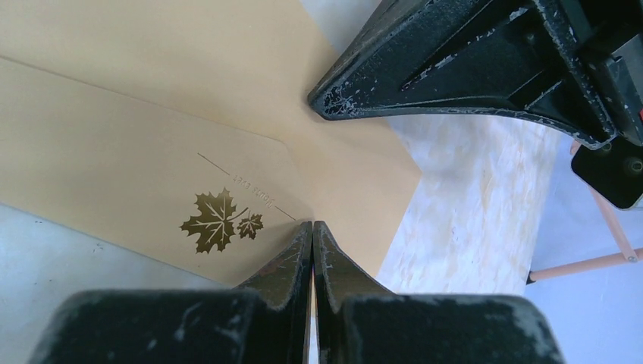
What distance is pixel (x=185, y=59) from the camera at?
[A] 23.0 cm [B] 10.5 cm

B

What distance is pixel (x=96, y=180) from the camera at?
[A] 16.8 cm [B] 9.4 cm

B

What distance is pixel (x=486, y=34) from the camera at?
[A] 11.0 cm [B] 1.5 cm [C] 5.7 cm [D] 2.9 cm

A

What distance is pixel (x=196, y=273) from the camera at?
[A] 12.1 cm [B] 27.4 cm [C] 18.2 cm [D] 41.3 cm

A

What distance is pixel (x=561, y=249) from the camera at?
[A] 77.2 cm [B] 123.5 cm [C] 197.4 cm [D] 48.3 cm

D

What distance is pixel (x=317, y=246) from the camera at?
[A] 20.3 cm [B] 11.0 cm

B

